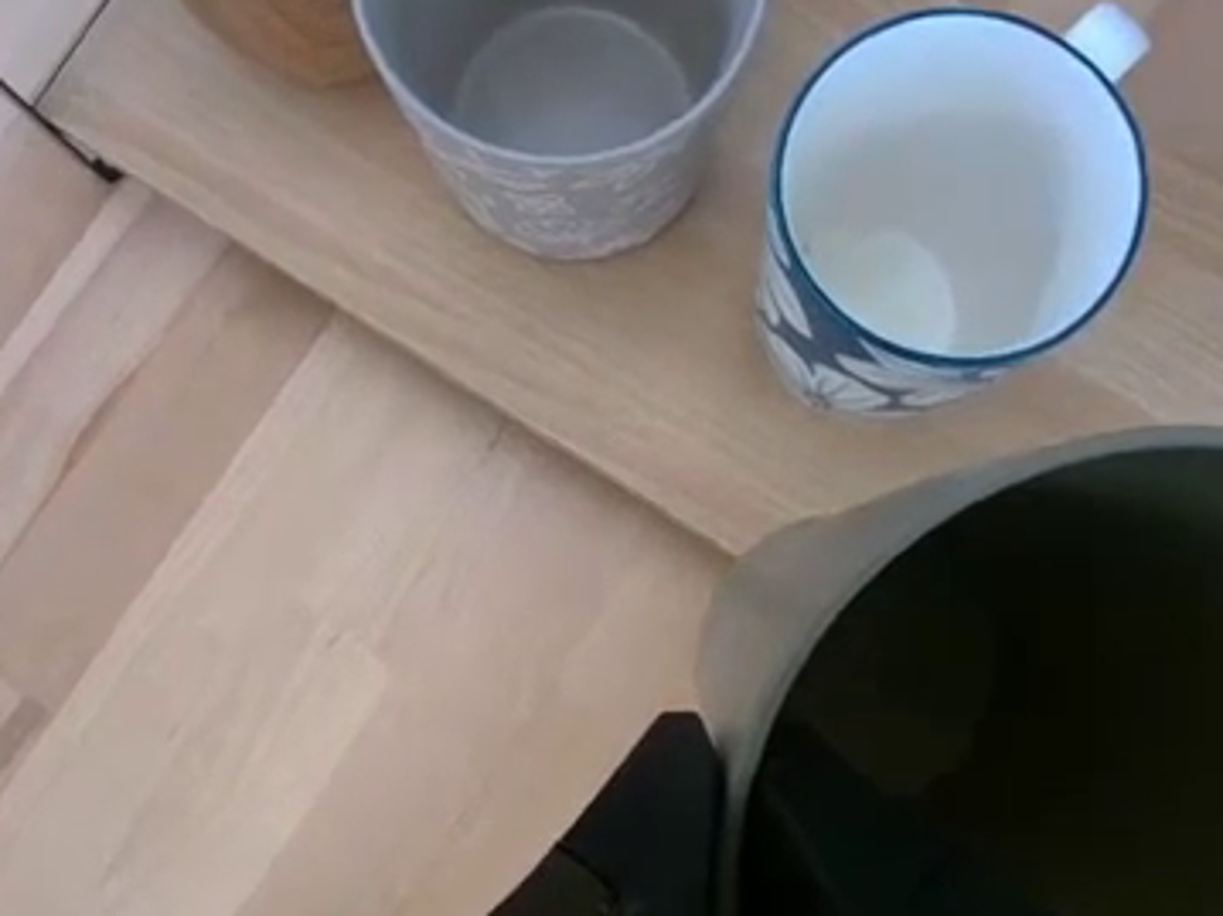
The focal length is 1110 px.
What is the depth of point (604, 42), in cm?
35.1
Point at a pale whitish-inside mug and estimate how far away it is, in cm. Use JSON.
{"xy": [962, 161], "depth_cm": 27.8}
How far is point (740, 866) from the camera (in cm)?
8.8
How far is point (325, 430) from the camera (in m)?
0.394
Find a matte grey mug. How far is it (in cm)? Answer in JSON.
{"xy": [560, 62], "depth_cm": 35.3}
